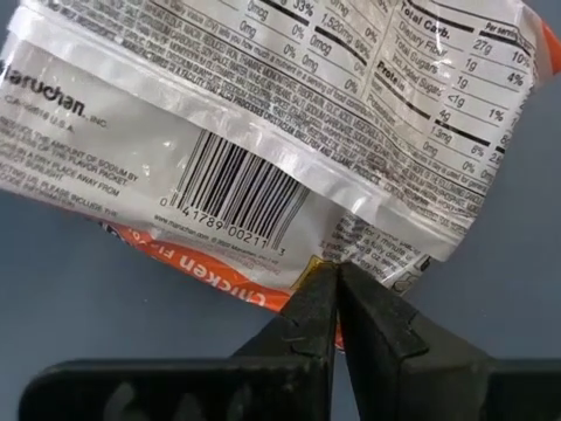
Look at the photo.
**How broad is the barcode at (235,187) in mm?**
19 millimeters

**Give me a length estimate for the barcode at (235,187). In mm, please.**
29 millimeters

**Compute the depth of the barcode at (235,187) in camera coordinates. In mm, please.**
93 millimeters

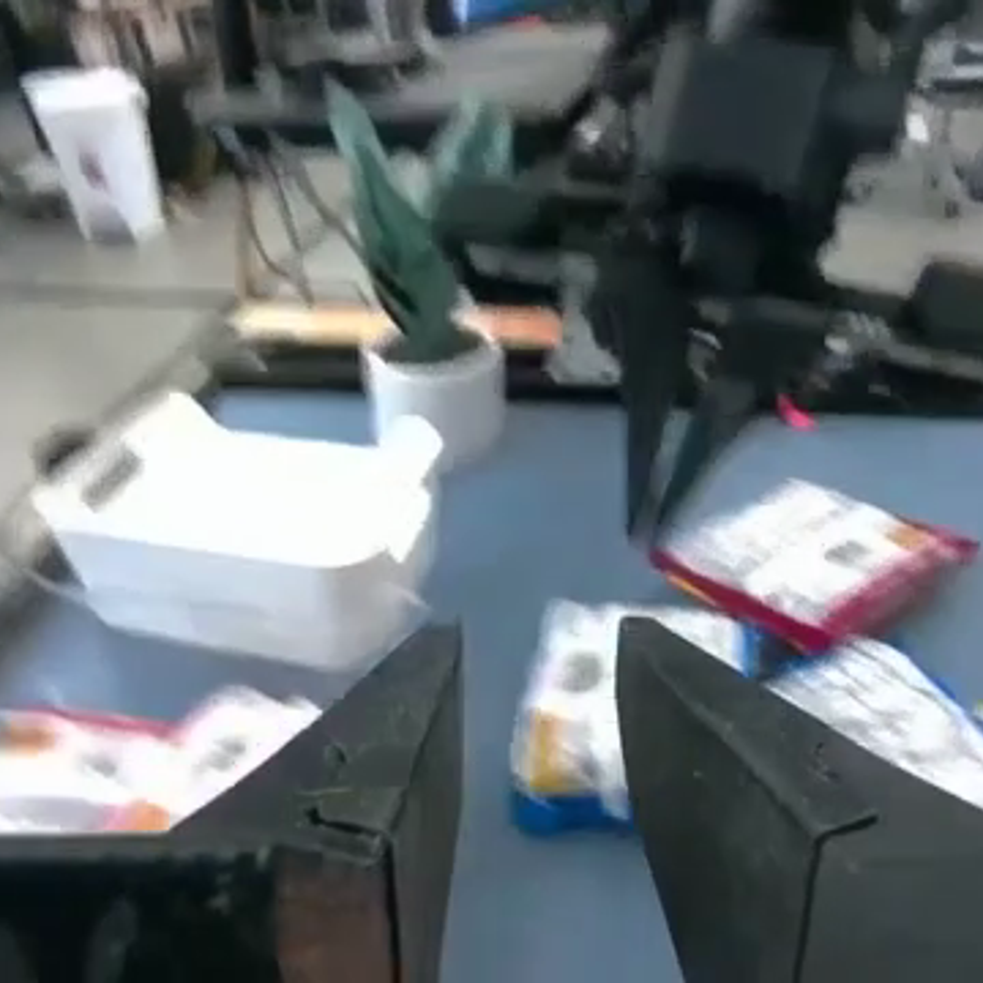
**How broad is the white plastic bin at (86,99) in mm?**
411 millimeters

**Compute the depth of the red-and-white packet at (815,563) in camera coordinates. In mm, please.**
465 millimeters

